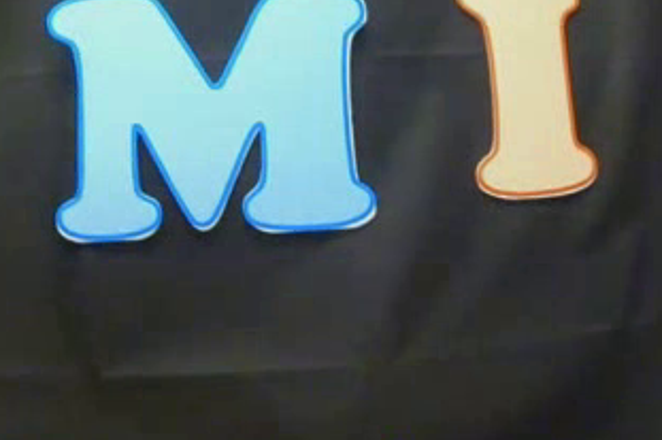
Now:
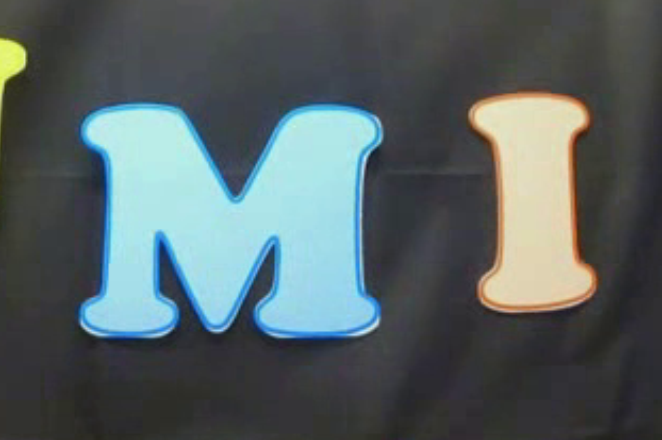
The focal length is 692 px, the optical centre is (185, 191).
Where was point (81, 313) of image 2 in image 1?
[58, 218]
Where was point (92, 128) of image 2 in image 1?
[59, 20]
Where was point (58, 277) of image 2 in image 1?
[32, 181]
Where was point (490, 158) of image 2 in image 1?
[480, 39]
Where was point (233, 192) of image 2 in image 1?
[212, 78]
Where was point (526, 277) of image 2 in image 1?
[525, 162]
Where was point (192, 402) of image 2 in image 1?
[183, 309]
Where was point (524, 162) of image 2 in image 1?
[516, 43]
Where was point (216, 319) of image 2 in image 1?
[202, 216]
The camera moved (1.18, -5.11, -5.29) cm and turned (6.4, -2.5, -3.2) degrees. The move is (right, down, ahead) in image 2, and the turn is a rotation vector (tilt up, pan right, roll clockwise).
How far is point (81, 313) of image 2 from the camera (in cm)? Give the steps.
Match in image 1: (58, 218)
Lens distortion: too large to triangulate
Depth ≈ 82.4 cm
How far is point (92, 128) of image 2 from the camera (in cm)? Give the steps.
Match in image 1: (59, 20)
Lens distortion: too large to triangulate
Depth ≈ 85.8 cm
